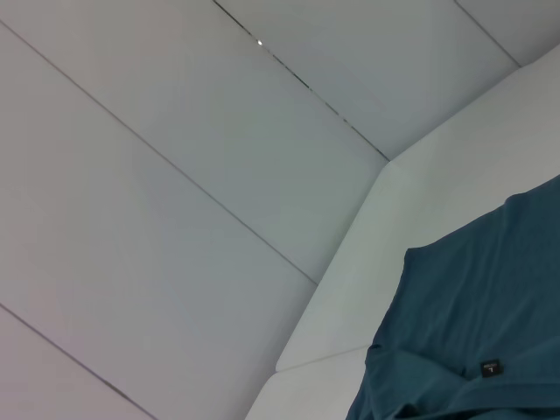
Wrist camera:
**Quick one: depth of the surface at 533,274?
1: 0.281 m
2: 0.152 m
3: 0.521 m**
3

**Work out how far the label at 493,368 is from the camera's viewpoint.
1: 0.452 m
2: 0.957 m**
1

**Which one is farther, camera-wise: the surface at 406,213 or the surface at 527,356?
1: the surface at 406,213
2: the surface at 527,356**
1

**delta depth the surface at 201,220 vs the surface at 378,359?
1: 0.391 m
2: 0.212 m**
1

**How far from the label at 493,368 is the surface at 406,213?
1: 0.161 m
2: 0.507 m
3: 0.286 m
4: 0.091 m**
2

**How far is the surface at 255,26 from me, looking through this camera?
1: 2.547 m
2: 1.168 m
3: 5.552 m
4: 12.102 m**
2

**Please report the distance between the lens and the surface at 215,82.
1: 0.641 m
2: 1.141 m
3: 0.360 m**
2

